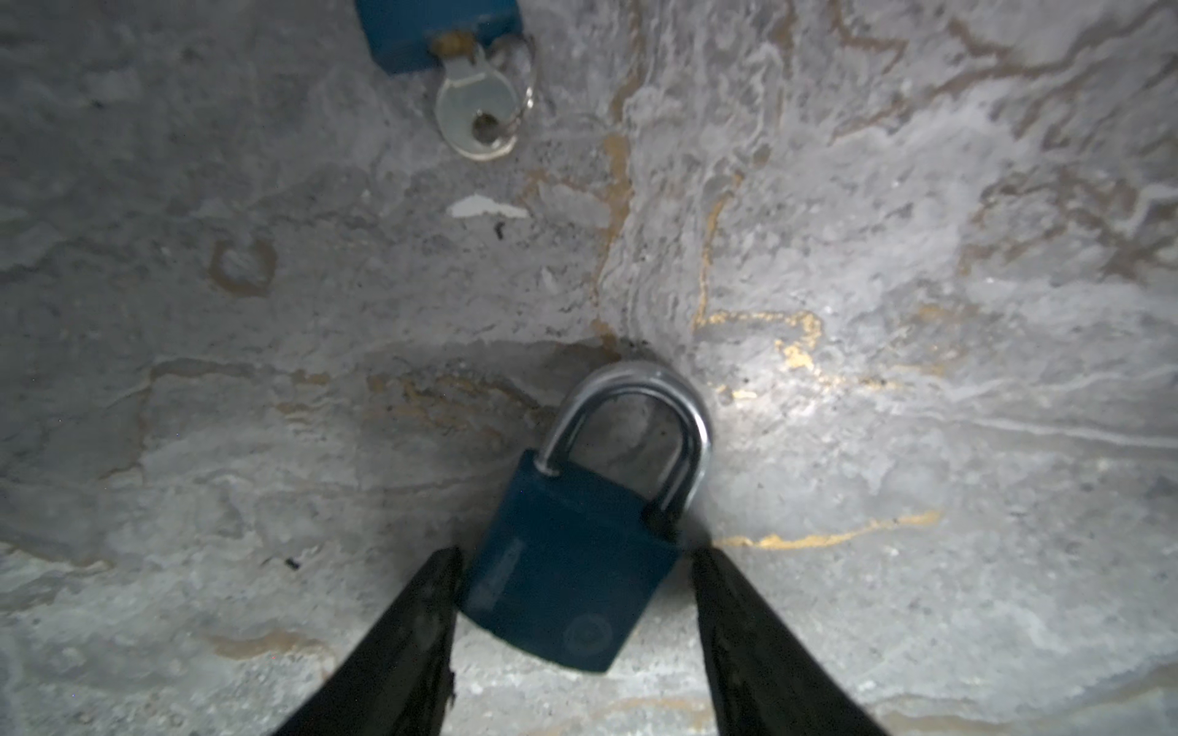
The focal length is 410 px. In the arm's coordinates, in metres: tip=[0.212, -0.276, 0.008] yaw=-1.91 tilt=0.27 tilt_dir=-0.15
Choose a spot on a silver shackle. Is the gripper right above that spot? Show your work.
Silver shackle: at (632, 376)
Where the gripper would land: (575, 582)
Error right in the picture ≈ 0.012 m
Error up in the picture ≈ 0.047 m
Picture right, in the arm's axes = (cos(yaw), sin(yaw)) = (cos(-1.91), sin(-1.91)) = (-0.333, -0.943)
Picture up, in the arm's axes = (-sin(yaw), cos(yaw)) = (0.943, -0.333)
Move = error right × picture right + error up × picture up = 0.012 × (-0.333, -0.943) + 0.047 × (0.943, -0.333) = (0.040, -0.027) m
New position = tip + move = (0.212, -0.276) + (0.040, -0.027) = (0.252, -0.303) m
Distance to move = √(0.040² + (-0.027)²) = 0.048 m
Lined up (within 0.02 m)? 0.048 ≥ 0.02, so no
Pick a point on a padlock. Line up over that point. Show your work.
Padlock: at (578, 553)
Where the gripper would land: (575, 582)
Error right in the picture ≈ 0.002 m
Error up in the picture ≈ 0.016 m
Picture right, in the arm's axes = (cos(yaw), sin(yaw)) = (cos(-1.91), sin(-1.91)) = (-0.333, -0.943)
Picture up, in the arm's axes = (-sin(yaw), cos(yaw)) = (0.943, -0.333)
Move = error right × picture right + error up × picture up = 0.002 × (-0.333, -0.943) + 0.016 × (0.943, -0.333) = (0.014, -0.007) m
New position = tip + move = (0.212, -0.276) + (0.014, -0.007) = (0.226, -0.283) m
Distance to move = √(0.014² + (-0.007)²) = 0.016 m
Lined up before moving (within 0.02 m)? 0.016 < 0.02, so yes
